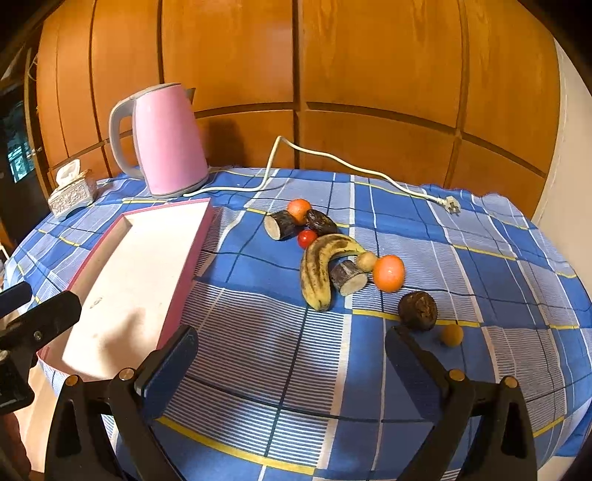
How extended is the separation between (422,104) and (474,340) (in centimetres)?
47.7

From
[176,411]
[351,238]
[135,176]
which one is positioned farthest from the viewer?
[135,176]

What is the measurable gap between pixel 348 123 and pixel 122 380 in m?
0.550

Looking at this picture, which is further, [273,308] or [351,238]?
[351,238]

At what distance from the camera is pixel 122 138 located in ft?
1.805

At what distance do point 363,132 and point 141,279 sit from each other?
512 mm

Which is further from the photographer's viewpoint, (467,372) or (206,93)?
(206,93)

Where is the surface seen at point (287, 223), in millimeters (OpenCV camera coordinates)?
(-5, -46, 296)

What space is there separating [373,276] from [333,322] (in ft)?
0.231

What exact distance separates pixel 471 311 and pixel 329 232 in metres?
0.214

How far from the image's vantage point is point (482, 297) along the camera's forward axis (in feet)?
0.725

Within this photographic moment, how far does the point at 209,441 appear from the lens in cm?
12.1

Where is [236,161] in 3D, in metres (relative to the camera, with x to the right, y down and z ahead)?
(-0.145, -0.255, 0.552)

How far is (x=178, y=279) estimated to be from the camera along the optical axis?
0.670ft

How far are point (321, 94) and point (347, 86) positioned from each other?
0.062 m

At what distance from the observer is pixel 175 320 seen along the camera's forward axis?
0.625 ft

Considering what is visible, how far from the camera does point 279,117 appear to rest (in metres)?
0.460

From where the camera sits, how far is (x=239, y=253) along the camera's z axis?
0.914 ft

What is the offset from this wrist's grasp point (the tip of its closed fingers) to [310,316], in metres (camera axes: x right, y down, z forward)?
(0.018, 0.020, 0.090)

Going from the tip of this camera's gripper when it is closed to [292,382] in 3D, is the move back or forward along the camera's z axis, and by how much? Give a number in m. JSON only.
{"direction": "forward", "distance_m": 0.034}

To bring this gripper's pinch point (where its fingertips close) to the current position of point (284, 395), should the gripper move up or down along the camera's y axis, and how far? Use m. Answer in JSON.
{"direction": "down", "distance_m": 0.070}

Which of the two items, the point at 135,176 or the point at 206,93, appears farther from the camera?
the point at 206,93

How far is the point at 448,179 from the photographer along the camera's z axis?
0.447 meters

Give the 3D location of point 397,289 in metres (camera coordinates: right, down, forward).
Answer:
(0.117, 0.034, 0.229)

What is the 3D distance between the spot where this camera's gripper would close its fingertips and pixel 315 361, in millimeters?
74

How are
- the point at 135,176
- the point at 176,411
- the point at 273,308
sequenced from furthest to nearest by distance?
the point at 135,176, the point at 273,308, the point at 176,411

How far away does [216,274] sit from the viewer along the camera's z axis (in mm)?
256
